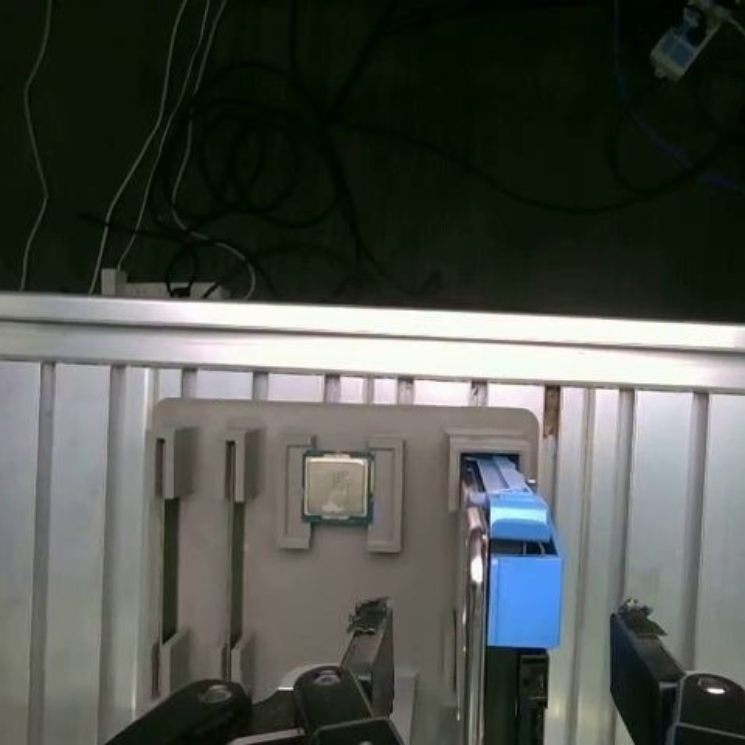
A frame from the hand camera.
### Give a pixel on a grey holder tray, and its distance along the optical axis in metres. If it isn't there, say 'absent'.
x=236, y=530, 0.32 m

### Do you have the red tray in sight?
No.

